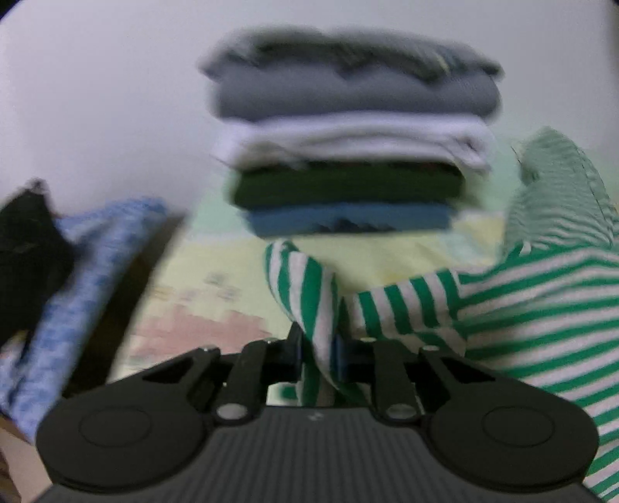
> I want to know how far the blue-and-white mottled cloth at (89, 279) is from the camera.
Estimated at 29.1 centimetres.
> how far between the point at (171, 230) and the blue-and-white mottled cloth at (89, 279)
About 30.4 centimetres.
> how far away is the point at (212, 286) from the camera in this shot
I'd estimate 23.8 centimetres.
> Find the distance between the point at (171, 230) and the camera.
58.1 centimetres or so.
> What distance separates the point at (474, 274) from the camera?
Its depth is about 18.9 centimetres.
